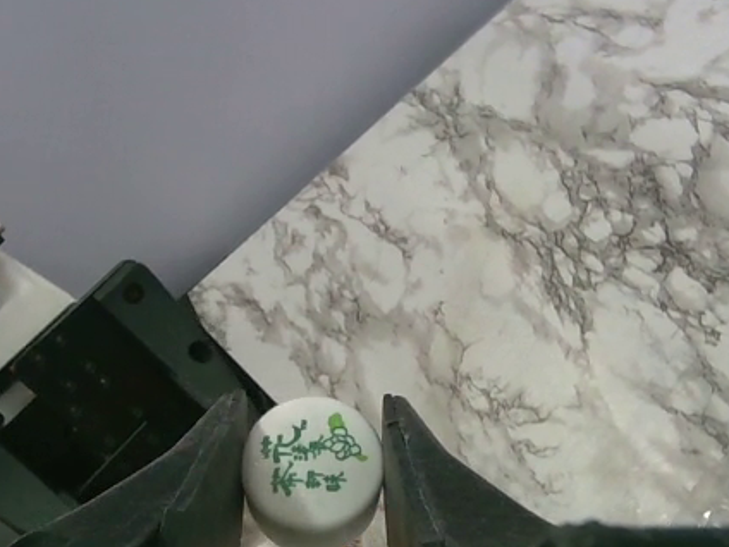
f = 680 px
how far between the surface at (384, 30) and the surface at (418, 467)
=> About 72.0 centimetres.
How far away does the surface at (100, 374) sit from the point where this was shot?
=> About 25.0 centimetres.
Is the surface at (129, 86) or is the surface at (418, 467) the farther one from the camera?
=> The surface at (129, 86).
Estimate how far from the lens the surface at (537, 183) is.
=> About 62.5 centimetres.
